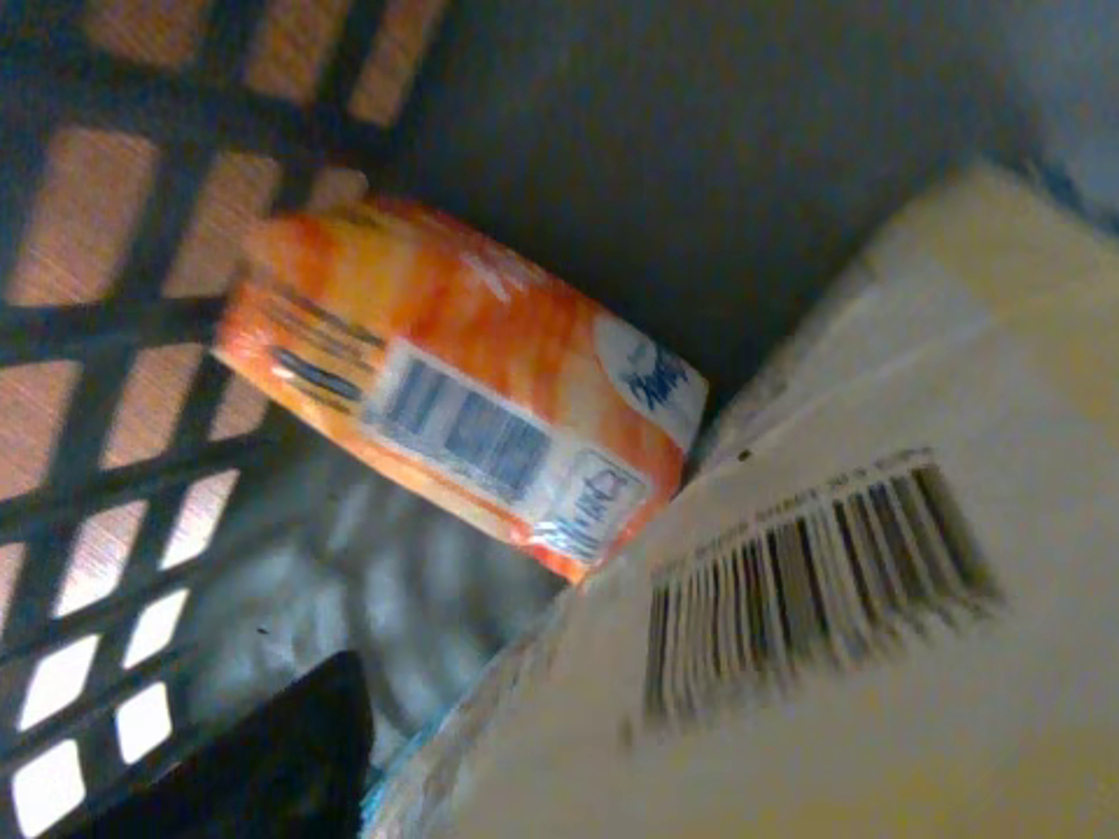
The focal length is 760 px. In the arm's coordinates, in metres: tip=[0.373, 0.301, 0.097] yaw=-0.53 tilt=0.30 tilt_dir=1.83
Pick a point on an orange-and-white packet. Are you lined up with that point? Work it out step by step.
Orange-and-white packet: at (502, 397)
Where the gripper would land: (716, 495)
Error right in the image: about -0.028 m
Error up in the image: about 0.031 m
Image right, in the arm's axes = (cos(yaw), sin(yaw)) = (cos(-0.53), sin(-0.53)) = (0.863, -0.506)
Image up, in the arm's axes = (-sin(yaw), cos(yaw)) = (0.506, 0.863)
Move = error right * image right + error up * image up = -0.028 * (0.863, -0.506) + 0.031 * (0.506, 0.863) = (-0.008, 0.041) m
Goal = tip + move = (0.373, 0.301) + (-0.008, 0.041) = (0.365, 0.342) m
Length of the move = sqrt((-0.008)^2 + 0.041^2) = 0.042 m
Lined up (within 0.02 m)? 0.042 >= 0.02, so no
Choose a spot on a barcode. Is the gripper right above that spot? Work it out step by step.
Barcode: at (437, 416)
Where the gripper would land: (716, 495)
Error right in the image: about -0.037 m
Error up in the image: about 0.028 m
Image right, in the arm's axes = (cos(yaw), sin(yaw)) = (cos(-0.53), sin(-0.53)) = (0.863, -0.506)
Image up, in the arm's axes = (-sin(yaw), cos(yaw)) = (0.506, 0.863)
Move = error right * image right + error up * image up = -0.037 * (0.863, -0.506) + 0.028 * (0.506, 0.863) = (-0.018, 0.043) m
Goal = tip + move = (0.373, 0.301) + (-0.018, 0.043) = (0.355, 0.344) m
Length of the move = sqrt((-0.018)^2 + 0.043^2) = 0.047 m
Lined up (within 0.02 m)? 0.047 >= 0.02, so no
